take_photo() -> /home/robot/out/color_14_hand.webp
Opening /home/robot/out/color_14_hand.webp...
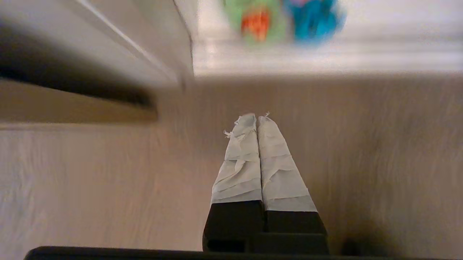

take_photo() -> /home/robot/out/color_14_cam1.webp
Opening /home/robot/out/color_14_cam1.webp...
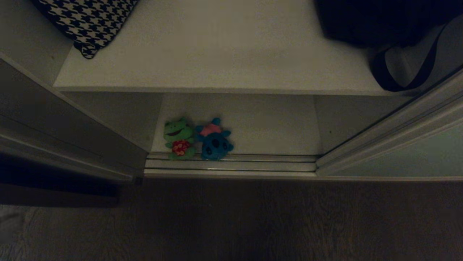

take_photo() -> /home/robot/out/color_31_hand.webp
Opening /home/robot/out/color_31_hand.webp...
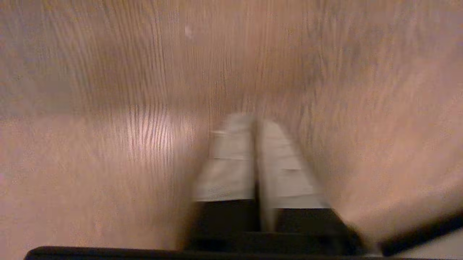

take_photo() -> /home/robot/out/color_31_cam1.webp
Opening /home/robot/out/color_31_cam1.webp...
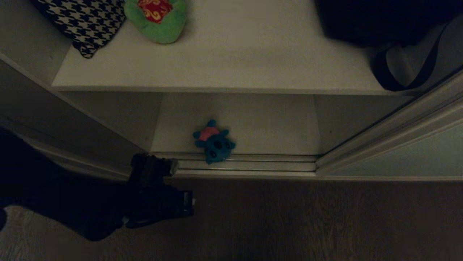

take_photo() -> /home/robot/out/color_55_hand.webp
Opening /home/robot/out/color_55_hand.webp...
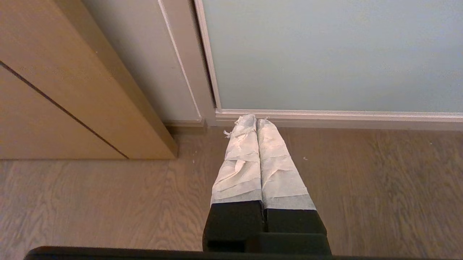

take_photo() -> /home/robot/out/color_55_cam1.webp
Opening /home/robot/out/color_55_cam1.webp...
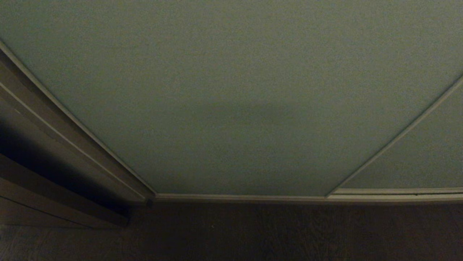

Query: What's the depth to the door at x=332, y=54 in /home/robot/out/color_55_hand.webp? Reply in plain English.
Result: Looks like 519 mm.
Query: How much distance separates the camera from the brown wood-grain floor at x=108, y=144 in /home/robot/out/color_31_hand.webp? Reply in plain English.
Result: Estimated at 413 mm.
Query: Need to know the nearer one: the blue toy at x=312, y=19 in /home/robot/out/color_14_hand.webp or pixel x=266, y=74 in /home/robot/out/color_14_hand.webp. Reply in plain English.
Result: Looks like the blue toy at x=312, y=19 in /home/robot/out/color_14_hand.webp.
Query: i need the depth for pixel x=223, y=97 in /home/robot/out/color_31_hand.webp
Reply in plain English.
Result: Pixel x=223, y=97 in /home/robot/out/color_31_hand.webp sits about 455 mm away.
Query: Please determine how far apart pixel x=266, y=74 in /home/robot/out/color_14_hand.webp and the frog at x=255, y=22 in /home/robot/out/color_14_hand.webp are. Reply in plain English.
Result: roughly 148 mm
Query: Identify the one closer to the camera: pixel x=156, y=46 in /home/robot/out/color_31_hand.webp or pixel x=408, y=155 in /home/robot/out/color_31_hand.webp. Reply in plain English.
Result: Going with pixel x=156, y=46 in /home/robot/out/color_31_hand.webp.
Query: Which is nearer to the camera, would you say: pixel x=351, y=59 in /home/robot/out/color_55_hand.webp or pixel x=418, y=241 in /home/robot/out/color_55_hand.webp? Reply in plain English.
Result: pixel x=351, y=59 in /home/robot/out/color_55_hand.webp
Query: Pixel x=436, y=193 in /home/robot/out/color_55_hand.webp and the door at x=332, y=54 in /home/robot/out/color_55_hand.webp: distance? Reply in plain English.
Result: That's roughly 549 mm.
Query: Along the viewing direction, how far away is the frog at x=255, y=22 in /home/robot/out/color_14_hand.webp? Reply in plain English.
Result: About 621 mm from the camera.
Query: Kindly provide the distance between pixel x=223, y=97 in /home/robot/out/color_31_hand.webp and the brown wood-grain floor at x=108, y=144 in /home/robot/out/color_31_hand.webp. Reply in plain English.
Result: Approximately 225 mm.
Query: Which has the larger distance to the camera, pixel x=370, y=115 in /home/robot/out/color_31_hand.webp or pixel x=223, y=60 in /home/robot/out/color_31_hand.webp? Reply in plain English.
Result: Pixel x=370, y=115 in /home/robot/out/color_31_hand.webp is further away.
